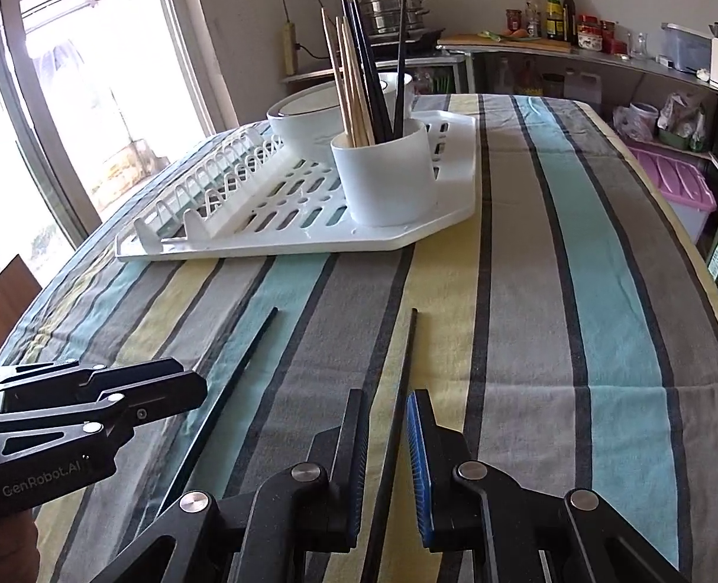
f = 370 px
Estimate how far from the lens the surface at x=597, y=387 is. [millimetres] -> 142 mm.
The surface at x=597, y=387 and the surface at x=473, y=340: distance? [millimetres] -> 69 mm.
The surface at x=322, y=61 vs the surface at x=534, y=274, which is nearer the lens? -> The surface at x=534, y=274.
